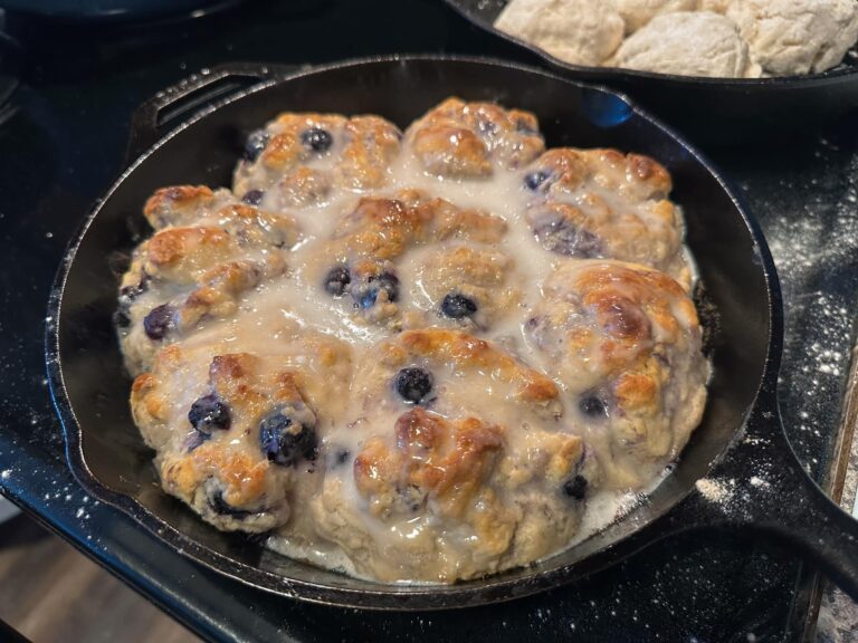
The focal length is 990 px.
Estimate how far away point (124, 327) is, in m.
0.439
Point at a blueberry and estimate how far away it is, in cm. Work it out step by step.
Pixel: (287, 440)
Edges: (259, 428), (317, 454)
Size in pixels = √((317 − 259)² + (454 − 428)²) = 64 px
True size ≈ 2.4 cm
Distance from the camera = focal length × true size / size in pixels = 990 × 2.4 / 64 = 37.1 cm
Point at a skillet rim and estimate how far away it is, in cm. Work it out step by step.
Pixel: (387, 591)
Edges: (68, 445), (778, 306)
Size in pixels = √((778 − 68)² + (445 − 306)²) = 723 px
True size ≈ 25.8 cm
Distance from the camera = focal length × true size / size in pixels = 990 × 25.8 / 723 = 35.3 cm
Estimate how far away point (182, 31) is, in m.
0.648
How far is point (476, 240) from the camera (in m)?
0.441
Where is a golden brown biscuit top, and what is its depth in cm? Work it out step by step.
Pixel: (474, 138)
Edges: (409, 140), (541, 136)
Size in pixels = √((541 − 409)² + (140 − 136)²) = 132 px
True size ≈ 6.4 cm
Distance from the camera = focal length × true size / size in pixels = 990 × 6.4 / 132 = 48.0 cm
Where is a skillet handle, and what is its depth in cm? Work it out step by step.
Pixel: (192, 101)
Edges: (130, 134), (295, 67)
Size in pixels = √((295 − 130)² + (134 − 67)²) = 178 px
True size ≈ 9.3 cm
Distance from the camera = focal length × true size / size in pixels = 990 × 9.3 / 178 = 51.7 cm
